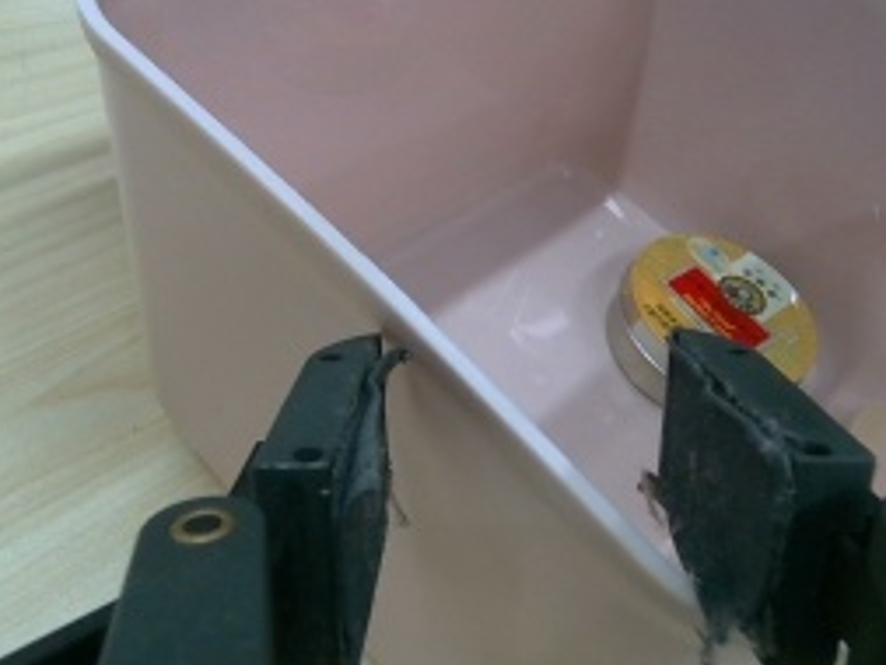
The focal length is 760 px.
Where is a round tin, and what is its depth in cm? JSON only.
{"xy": [698, 285], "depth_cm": 28.1}
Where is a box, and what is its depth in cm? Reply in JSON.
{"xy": [432, 103], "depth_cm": 25.4}
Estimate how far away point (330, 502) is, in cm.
7.1
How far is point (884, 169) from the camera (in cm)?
25.6
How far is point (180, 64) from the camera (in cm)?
18.1
